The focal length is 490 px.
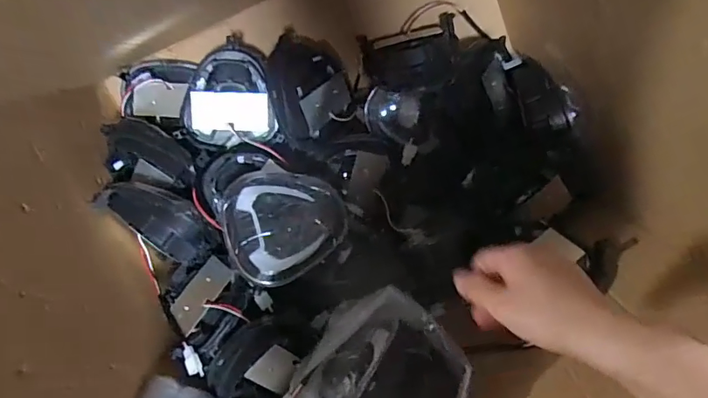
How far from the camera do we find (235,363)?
58.9cm

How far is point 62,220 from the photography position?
555mm

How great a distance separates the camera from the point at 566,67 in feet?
2.154

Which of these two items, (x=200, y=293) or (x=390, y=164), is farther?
(x=390, y=164)

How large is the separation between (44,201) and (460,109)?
0.529 m

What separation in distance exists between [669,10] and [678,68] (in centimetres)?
5.2

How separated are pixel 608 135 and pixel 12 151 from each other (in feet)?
2.255

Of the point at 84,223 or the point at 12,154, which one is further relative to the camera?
the point at 84,223

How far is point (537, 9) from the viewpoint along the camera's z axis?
0.664 meters

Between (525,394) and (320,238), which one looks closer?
(525,394)

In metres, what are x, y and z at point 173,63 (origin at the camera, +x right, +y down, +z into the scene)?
(-0.262, -0.198, 0.716)

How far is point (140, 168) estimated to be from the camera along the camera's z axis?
644 mm

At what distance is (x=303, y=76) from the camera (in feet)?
2.236

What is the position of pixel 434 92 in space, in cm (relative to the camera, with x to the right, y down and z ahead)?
(11.7, -15.3, 71.2)

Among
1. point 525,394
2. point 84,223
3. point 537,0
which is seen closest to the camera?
point 525,394

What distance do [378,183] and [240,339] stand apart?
0.965ft

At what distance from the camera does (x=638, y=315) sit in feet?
1.665

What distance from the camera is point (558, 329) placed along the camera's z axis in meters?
0.330

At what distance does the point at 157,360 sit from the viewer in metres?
0.584

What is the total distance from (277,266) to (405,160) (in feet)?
0.846

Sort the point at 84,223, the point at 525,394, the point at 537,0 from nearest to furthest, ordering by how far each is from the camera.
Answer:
the point at 525,394 < the point at 84,223 < the point at 537,0

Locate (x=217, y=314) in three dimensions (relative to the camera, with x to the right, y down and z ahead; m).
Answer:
(-0.168, 0.142, 0.606)

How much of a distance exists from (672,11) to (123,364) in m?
0.633
